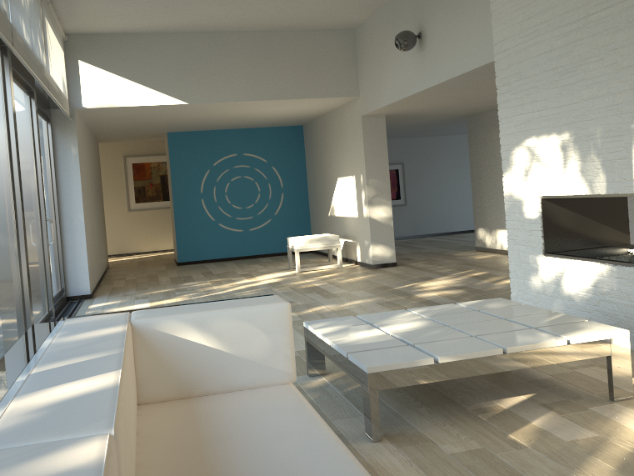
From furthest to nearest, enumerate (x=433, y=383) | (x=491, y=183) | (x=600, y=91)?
1. (x=491, y=183)
2. (x=600, y=91)
3. (x=433, y=383)

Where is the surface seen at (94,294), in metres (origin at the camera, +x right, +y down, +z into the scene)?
(-2.69, 0.68, 9.07)

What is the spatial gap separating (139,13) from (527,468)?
21.7ft

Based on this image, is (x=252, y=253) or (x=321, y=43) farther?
(x=252, y=253)

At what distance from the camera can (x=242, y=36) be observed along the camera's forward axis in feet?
29.3

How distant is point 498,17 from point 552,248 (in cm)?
172

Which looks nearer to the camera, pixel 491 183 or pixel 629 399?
pixel 629 399

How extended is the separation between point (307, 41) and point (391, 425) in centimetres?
676

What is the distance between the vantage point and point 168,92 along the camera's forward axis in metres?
8.75

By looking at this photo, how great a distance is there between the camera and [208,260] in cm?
1236

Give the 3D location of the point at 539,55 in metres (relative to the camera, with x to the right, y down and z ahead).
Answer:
(1.47, -1.21, 4.80)

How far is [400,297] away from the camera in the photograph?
684 centimetres

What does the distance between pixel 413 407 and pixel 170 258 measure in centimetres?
1128

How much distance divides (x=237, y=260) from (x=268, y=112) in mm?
3086

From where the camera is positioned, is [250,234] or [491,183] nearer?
[491,183]

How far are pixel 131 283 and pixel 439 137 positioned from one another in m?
7.00

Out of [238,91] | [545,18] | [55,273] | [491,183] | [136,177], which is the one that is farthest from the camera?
[136,177]

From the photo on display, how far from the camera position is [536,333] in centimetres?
336

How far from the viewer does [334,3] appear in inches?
312

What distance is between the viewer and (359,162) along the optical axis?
9575 mm

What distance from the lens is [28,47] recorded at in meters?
5.49

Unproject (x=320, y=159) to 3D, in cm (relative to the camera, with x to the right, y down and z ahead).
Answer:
(5, -124, 1165)

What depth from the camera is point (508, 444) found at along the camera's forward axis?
2.85 meters
